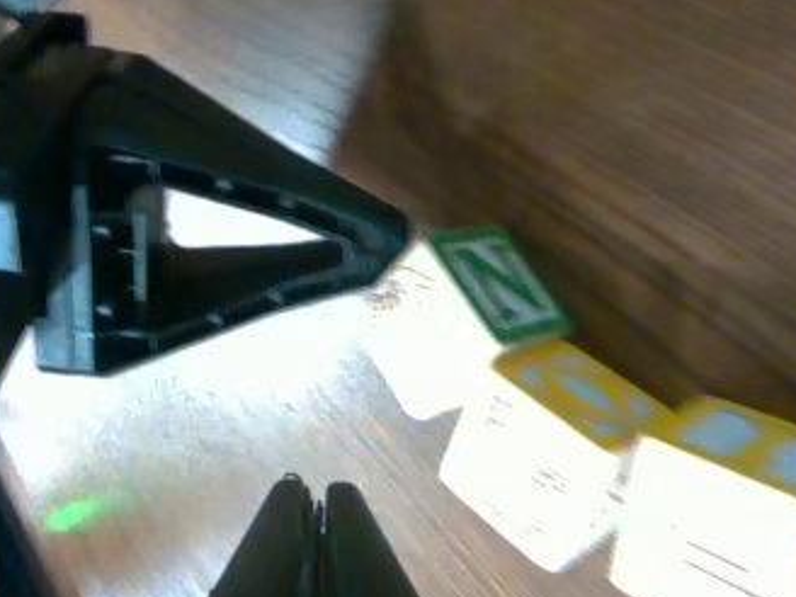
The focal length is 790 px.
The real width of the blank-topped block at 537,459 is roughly 32 mm.
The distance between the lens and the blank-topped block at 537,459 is 151 mm.
